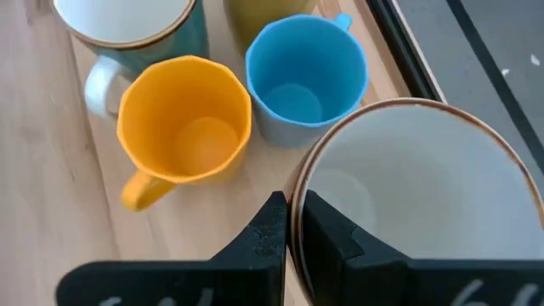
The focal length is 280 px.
Query: I'd like the distance from the camera to the orange mug at (184, 127). (in mm) Just the number.
Result: 270
Query: I'd like the distance from the camera to the blue mug at (303, 81). (in mm) Just the number.
Result: 277
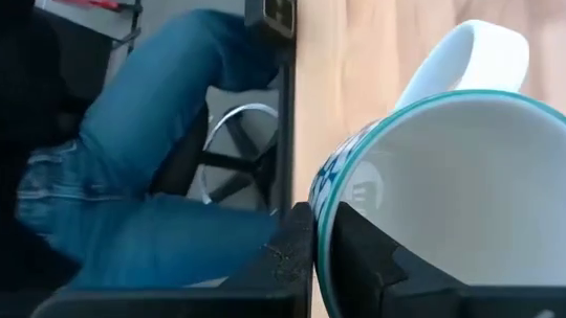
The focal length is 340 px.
Query: I'd like the distance from the camera to the handle at (471, 58). (in mm) Just the number.
Result: 137
Query: I'd like the distance from the camera to point (527, 80). (in mm) Just the number.
Result: 229
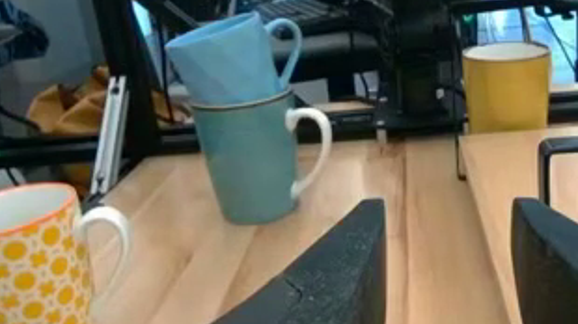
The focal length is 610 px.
Query: I'd like the distance from the camera to the plain yellow mug at (506, 84). (in mm) Just the number.
Result: 616
Query: I'd like the distance from the camera to point (396, 323). (in mm) Just the number.
Result: 419
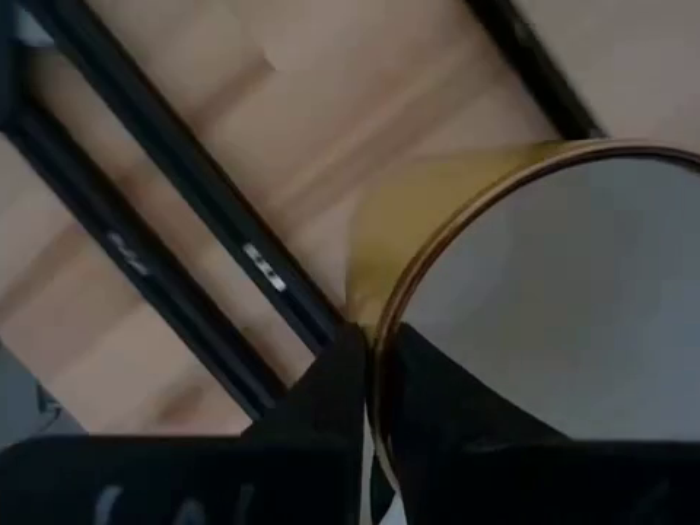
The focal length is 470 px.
Query: I'd like the distance from the camera to point (487, 102). (in mm) Just the number.
Result: 221
Query: I'd like the distance from the camera to point (188, 263). (in mm) Just the number.
Result: 250
